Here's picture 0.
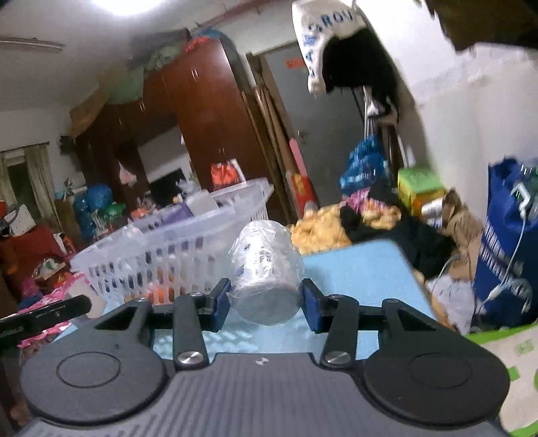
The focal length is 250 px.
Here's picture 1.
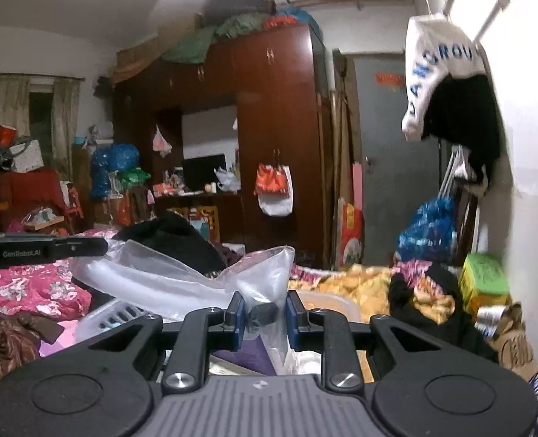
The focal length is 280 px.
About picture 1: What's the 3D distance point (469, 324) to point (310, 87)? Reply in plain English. Measured point to point, point (469, 324) and point (310, 87) are 2.12 meters apart.
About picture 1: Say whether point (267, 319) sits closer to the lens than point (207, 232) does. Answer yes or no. yes
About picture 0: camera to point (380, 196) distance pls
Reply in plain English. Point (380, 196) has a depth from the camera of 1.10 meters.
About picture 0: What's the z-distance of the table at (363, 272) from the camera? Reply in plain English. Along the camera's viewing axis, the table at (363, 272) is 0.29 meters out.
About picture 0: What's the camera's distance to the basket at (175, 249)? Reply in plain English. The basket at (175, 249) lies at roughly 0.24 meters from the camera.
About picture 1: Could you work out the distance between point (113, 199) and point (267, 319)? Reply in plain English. Going straight from point (113, 199) to point (267, 319) covers 3.21 meters.
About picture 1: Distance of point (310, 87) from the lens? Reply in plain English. As far as I can tell, point (310, 87) is 2.22 meters from the camera.
